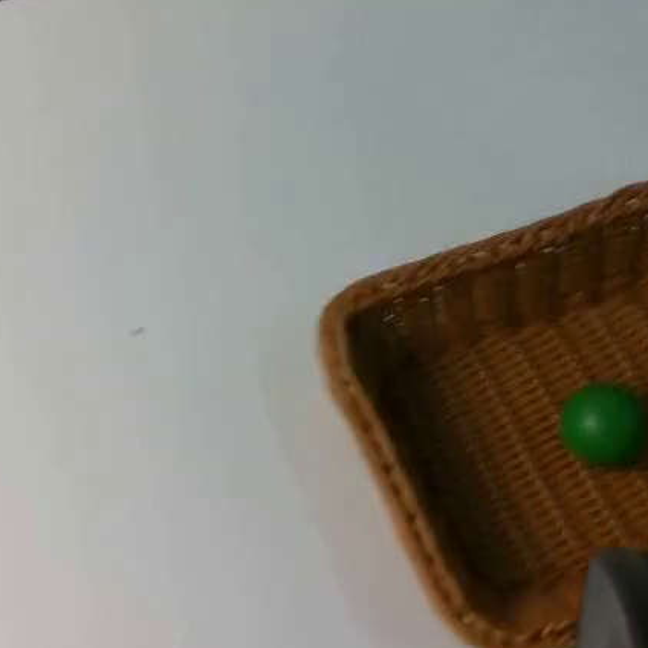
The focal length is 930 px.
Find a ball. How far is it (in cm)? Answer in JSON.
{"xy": [604, 424], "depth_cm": 47.2}
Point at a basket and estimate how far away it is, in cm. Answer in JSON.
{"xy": [417, 466], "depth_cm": 49.0}
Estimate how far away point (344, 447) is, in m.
0.504
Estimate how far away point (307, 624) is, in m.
0.468
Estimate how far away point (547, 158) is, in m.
0.584
